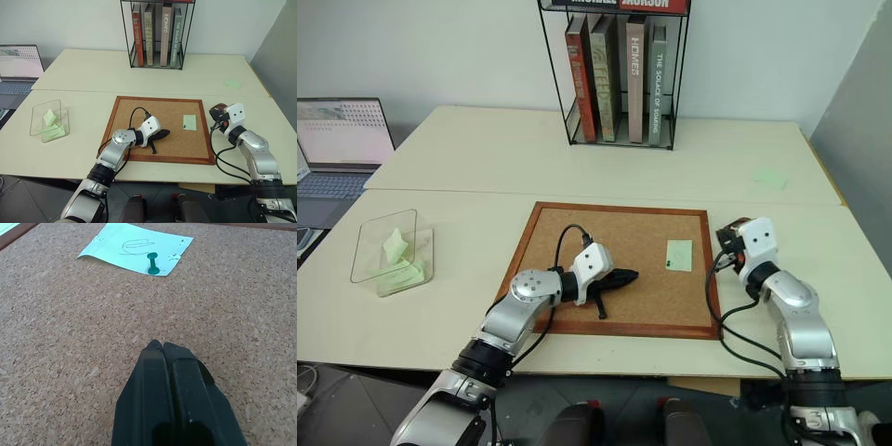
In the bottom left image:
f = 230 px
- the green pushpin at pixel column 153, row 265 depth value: 14.9 centimetres.
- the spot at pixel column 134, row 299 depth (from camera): 13.6 centimetres.
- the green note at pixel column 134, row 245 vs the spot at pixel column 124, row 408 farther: The green note at pixel column 134, row 245.
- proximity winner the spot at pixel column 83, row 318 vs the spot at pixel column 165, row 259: The spot at pixel column 83, row 318.
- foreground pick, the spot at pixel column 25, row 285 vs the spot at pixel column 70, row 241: The spot at pixel column 25, row 285.
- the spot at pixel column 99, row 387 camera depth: 10.1 centimetres.
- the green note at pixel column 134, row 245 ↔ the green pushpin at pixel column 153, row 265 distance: 3.7 centimetres.
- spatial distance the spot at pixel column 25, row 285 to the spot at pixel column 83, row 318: 5.9 centimetres.
